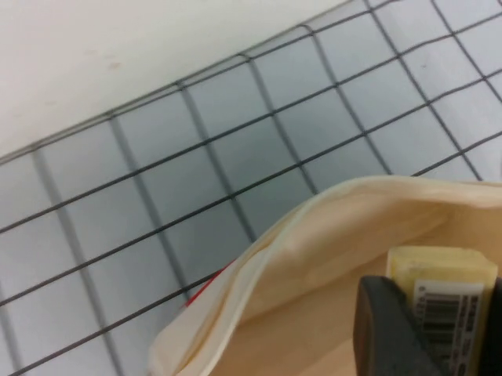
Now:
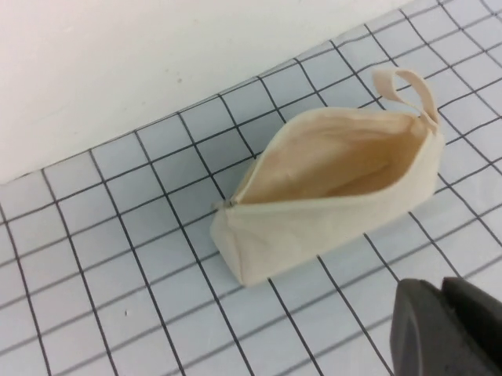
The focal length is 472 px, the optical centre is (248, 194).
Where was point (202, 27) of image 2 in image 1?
out of view
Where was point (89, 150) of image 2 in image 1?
out of view
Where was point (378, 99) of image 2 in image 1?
[431, 103]
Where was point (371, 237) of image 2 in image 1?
hidden
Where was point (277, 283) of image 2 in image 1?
out of view
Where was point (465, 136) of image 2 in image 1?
out of view
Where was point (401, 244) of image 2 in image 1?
hidden
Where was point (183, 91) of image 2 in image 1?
[126, 83]
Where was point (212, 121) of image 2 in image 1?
[173, 131]
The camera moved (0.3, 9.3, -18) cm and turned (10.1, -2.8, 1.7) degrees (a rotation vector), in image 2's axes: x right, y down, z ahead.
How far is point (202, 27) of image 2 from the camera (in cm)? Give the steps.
Same point in image 1: out of view, so can't triangulate
Estimated depth ≈ 43.8 cm
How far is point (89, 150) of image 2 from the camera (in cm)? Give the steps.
Same point in image 1: out of view, so can't triangulate
Estimated depth ≈ 48.6 cm
